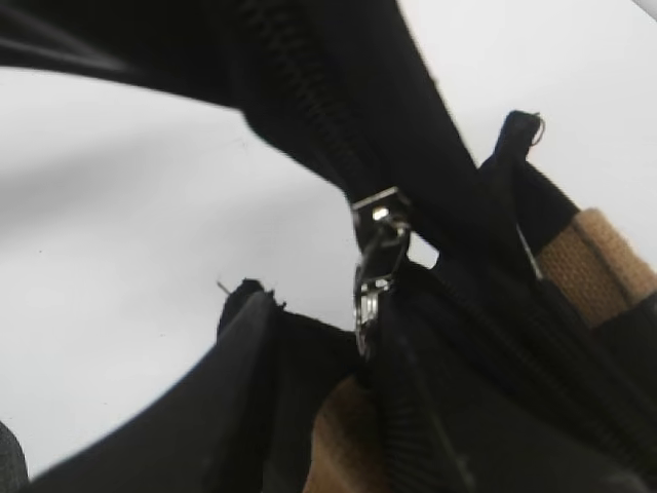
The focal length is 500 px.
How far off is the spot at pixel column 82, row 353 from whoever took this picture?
around 301 mm
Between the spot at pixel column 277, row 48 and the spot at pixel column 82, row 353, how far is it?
around 293 mm
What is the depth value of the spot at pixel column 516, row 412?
around 72 mm
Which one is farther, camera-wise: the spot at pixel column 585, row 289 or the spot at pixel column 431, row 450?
the spot at pixel column 585, row 289
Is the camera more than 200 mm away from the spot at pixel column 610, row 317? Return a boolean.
false
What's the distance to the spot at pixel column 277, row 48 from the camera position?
around 62 mm
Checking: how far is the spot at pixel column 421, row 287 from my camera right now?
around 108 mm
